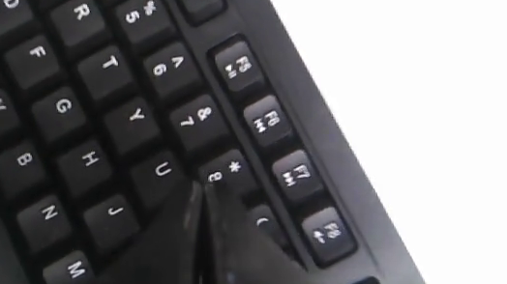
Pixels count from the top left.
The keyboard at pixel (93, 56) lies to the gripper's left.
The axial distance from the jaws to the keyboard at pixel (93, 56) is 5 centimetres.
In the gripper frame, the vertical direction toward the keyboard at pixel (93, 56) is up.
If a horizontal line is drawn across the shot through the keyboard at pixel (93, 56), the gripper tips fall below it.
